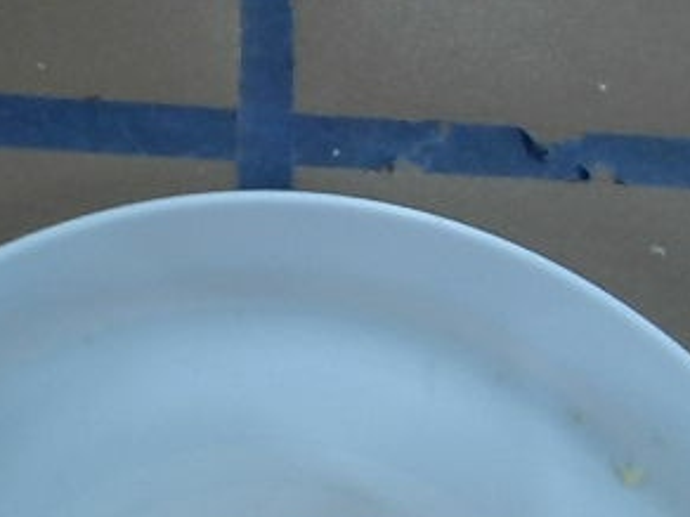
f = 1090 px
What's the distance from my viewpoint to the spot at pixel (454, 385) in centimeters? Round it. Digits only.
18

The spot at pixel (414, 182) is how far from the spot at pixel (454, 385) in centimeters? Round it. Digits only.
4

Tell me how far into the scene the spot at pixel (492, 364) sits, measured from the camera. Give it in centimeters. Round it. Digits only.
18

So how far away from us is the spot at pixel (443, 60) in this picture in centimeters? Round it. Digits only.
20

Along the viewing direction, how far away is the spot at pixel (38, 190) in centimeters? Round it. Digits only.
18

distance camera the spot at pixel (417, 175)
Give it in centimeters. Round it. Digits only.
19

